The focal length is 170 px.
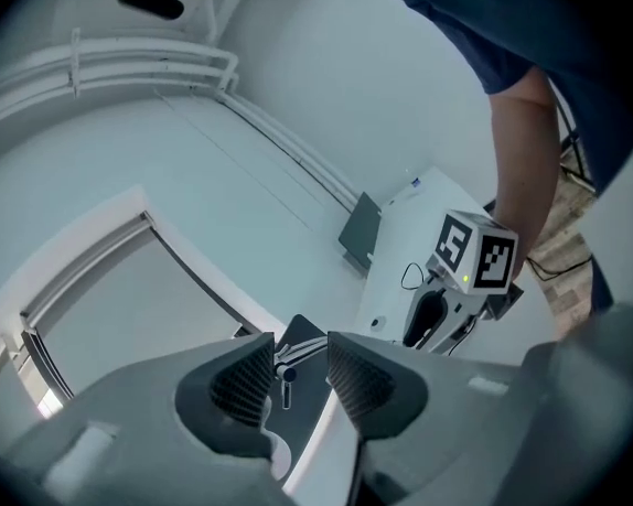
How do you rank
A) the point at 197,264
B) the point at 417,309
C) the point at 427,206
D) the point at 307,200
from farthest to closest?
1. the point at 307,200
2. the point at 427,206
3. the point at 197,264
4. the point at 417,309

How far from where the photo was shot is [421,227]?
30.73 inches

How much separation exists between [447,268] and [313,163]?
1331mm

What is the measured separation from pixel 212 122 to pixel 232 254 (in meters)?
1.134

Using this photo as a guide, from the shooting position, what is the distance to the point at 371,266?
91.6cm

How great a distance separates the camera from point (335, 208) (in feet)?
4.144

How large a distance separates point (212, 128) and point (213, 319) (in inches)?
48.63

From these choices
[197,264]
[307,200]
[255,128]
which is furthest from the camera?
[255,128]

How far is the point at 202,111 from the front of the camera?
91.5cm

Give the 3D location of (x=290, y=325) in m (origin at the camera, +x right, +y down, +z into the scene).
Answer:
(-0.078, 0.222, 0.479)

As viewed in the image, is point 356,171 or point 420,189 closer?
point 420,189

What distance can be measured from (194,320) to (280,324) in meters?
0.357

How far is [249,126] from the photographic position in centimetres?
119.0

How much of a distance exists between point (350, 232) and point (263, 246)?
0.490 metres

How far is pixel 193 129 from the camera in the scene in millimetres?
770

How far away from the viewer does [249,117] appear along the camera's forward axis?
1.187 metres

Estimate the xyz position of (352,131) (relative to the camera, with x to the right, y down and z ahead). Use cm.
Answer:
(31.5, -103.6, 123.0)

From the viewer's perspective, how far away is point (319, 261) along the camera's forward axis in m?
0.837

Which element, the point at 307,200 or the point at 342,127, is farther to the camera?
the point at 342,127

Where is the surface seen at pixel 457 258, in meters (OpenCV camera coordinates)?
(0.150, 0.006, 0.149)

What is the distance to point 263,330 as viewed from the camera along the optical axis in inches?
26.94

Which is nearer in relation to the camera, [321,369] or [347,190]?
[321,369]

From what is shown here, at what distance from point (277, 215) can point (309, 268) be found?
319mm
